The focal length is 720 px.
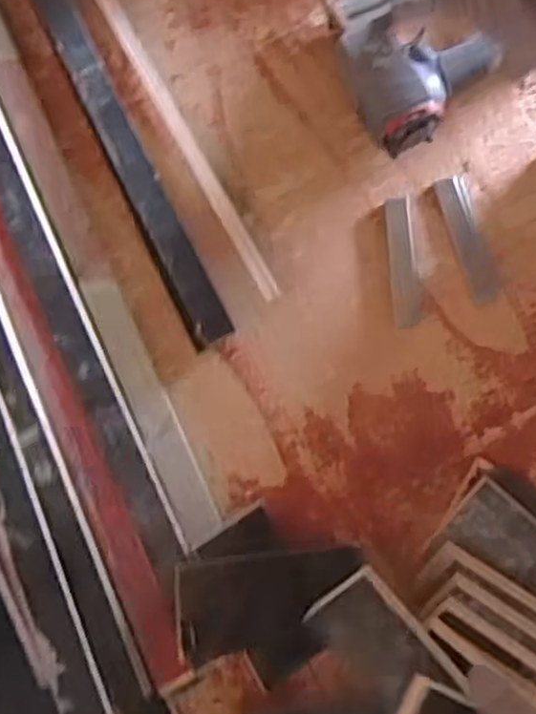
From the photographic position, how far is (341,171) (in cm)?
62.8

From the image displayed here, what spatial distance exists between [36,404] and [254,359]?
174 mm

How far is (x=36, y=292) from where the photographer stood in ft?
1.964

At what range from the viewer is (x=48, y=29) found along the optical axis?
2.057ft

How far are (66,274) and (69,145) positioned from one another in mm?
128

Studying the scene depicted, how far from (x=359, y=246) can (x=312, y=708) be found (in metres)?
0.362

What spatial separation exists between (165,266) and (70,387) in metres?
0.120

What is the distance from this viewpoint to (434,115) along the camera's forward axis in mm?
570

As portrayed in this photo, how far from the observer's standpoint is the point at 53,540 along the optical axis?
579 millimetres

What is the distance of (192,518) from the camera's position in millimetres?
600

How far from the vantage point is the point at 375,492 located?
0.609m

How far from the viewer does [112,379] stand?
60.3 cm

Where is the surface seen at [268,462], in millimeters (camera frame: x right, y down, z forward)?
(2, 84, 618)

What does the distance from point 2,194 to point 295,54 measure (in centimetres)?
28.7

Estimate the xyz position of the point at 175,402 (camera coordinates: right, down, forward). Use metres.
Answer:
(-0.075, 0.034, 0.612)

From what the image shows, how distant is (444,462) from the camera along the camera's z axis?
613 millimetres

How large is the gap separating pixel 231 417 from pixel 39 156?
0.284 m

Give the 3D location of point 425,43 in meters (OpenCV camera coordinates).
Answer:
(0.143, -0.285, 0.607)
